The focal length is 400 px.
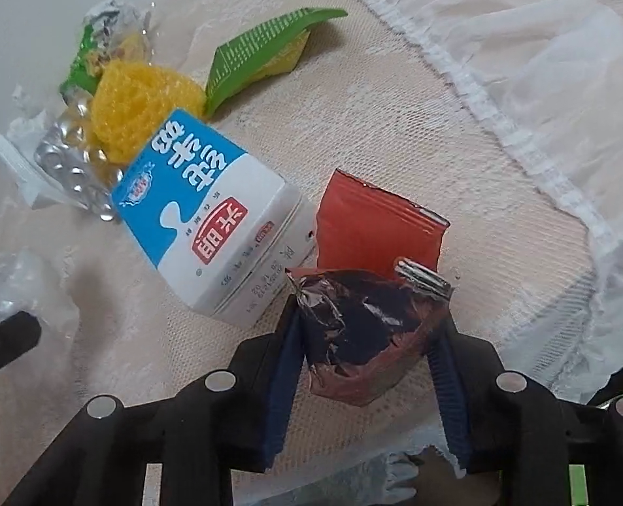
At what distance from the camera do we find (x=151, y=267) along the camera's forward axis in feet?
0.754

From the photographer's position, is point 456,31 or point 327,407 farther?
point 456,31

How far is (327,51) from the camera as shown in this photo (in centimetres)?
22.5

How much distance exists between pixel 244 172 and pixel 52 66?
54.5cm

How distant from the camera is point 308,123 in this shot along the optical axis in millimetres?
210

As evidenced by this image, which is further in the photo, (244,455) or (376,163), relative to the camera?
(376,163)

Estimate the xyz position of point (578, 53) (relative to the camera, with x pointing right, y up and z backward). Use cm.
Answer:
(11.4, 8.5, -13.1)

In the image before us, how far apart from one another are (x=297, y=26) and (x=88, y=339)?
23.6cm

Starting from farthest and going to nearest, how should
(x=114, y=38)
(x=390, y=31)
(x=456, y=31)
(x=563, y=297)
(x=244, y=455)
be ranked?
1. (x=114, y=38)
2. (x=390, y=31)
3. (x=456, y=31)
4. (x=563, y=297)
5. (x=244, y=455)

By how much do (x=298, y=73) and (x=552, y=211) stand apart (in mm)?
168

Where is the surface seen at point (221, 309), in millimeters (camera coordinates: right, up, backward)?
(-35, -23, -156)

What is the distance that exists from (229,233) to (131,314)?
0.119 meters

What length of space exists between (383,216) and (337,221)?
0.014 meters

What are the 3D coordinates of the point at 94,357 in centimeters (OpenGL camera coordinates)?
(-14.3, -7.1, -23.1)

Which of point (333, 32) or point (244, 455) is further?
point (333, 32)

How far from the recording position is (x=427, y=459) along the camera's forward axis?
0.824 metres

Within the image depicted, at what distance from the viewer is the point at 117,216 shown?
0.879ft

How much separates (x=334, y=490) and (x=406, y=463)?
24.0cm

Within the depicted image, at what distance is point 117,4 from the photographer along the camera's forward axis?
12.71 inches

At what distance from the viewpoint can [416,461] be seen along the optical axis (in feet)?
2.719

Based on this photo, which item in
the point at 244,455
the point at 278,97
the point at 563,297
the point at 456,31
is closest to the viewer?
the point at 244,455

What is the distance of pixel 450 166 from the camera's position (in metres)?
0.162

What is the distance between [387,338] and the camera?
0.102m
